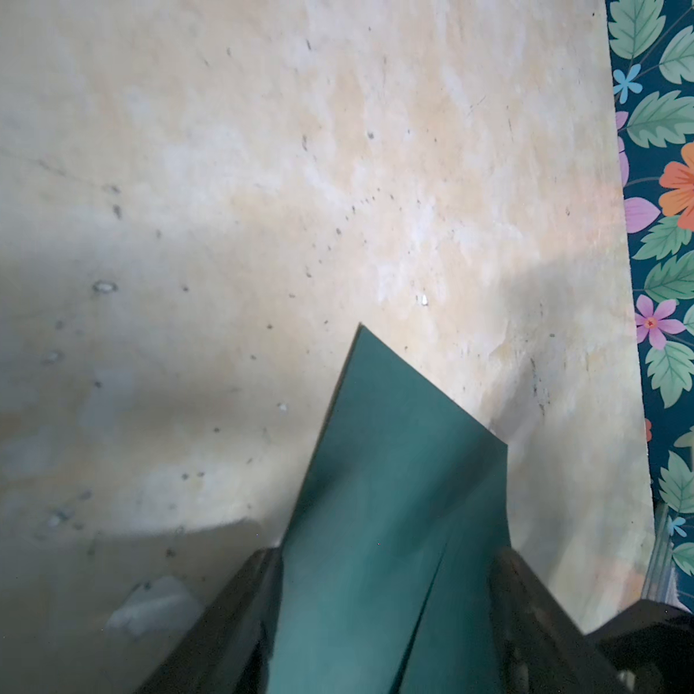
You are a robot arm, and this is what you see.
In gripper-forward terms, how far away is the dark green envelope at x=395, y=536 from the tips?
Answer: Approx. 23 mm
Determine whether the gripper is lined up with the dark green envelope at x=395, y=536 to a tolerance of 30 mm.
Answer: Yes
